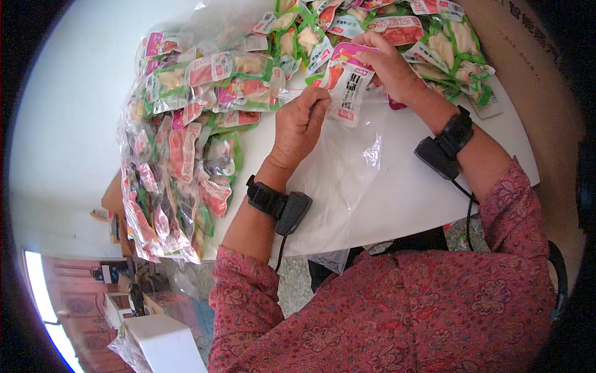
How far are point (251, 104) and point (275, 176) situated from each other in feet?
0.585

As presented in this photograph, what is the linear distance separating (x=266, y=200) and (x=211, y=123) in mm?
246

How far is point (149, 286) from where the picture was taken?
152.0 centimetres

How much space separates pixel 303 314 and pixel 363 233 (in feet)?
0.474

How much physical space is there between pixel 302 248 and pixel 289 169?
0.125m

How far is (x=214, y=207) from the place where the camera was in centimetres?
37.6

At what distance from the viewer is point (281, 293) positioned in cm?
108.2

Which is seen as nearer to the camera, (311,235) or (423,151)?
(423,151)

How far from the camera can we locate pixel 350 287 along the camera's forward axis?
311 mm

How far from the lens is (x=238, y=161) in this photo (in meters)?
0.368

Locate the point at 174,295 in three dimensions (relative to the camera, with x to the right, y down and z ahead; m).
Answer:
(-1.372, 1.189, 1.483)

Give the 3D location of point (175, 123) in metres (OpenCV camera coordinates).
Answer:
(-0.292, -0.147, 0.355)

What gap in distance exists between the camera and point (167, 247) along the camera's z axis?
0.394 metres

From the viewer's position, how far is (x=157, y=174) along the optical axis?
1.167 ft

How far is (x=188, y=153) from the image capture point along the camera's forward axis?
1.180 ft

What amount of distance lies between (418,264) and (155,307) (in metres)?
1.803

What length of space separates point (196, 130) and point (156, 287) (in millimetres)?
2333

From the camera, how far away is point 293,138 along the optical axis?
241 mm

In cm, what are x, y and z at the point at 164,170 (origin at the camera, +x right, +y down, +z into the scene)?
(-31.9, -3.8, 36.4)
